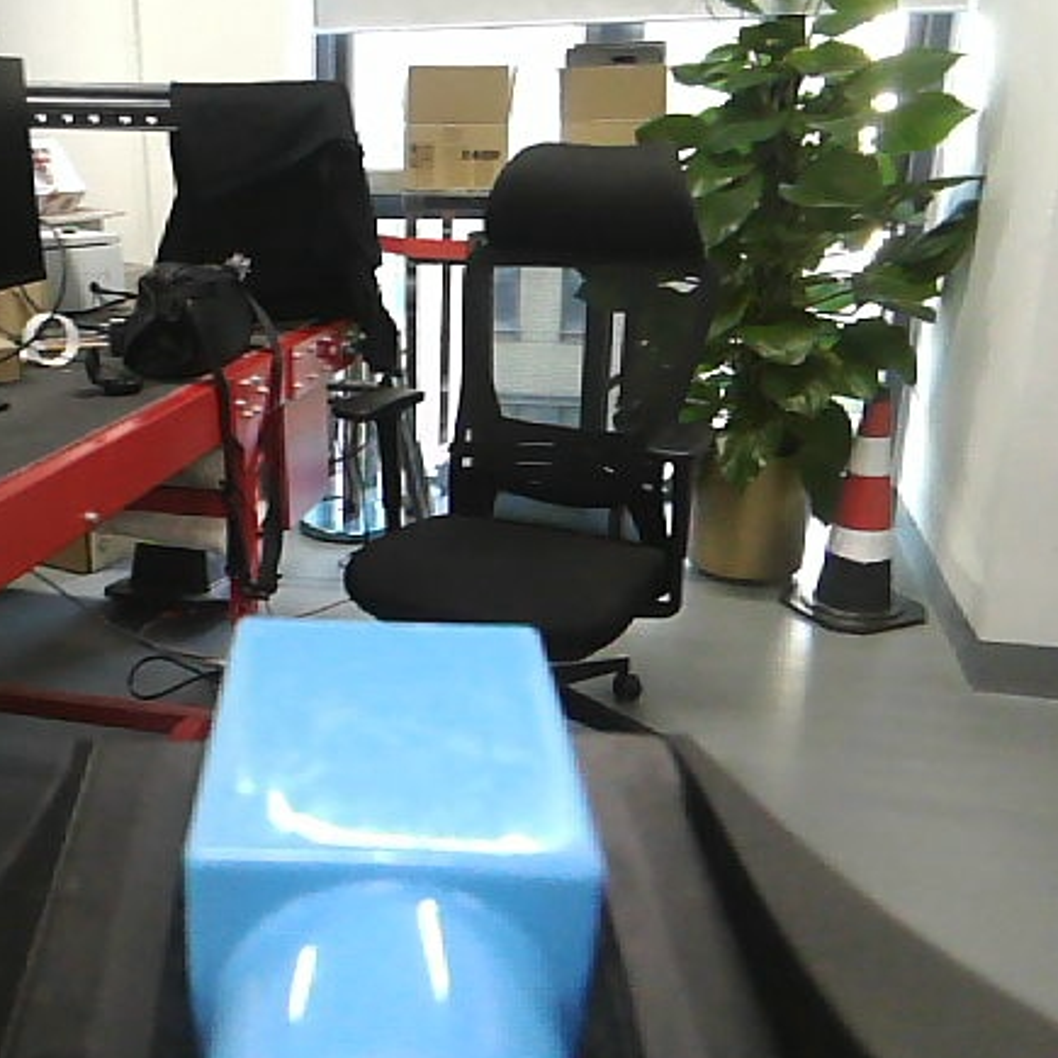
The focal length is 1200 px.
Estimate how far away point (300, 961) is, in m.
0.077
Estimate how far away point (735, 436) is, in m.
2.715
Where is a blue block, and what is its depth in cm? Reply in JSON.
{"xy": [390, 723], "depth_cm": 9.4}
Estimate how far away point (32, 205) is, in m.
1.778
